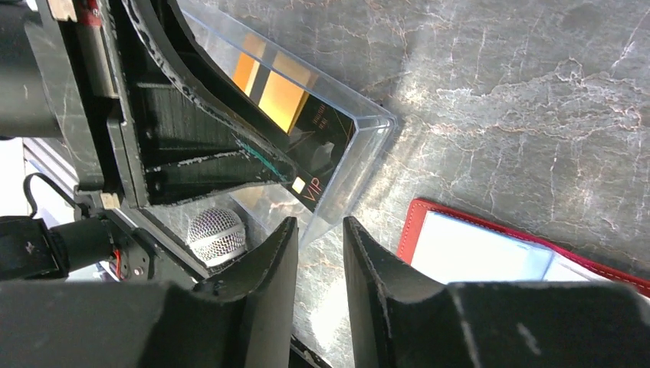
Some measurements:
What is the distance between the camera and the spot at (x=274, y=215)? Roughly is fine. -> 30 cm.
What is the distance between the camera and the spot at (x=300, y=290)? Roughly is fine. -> 30 cm.
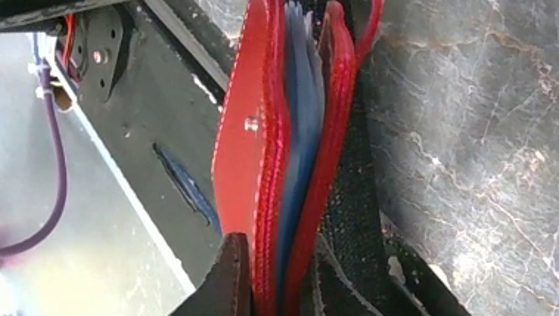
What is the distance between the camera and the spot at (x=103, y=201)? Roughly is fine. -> 49 cm.
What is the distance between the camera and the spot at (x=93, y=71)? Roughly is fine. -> 46 cm.
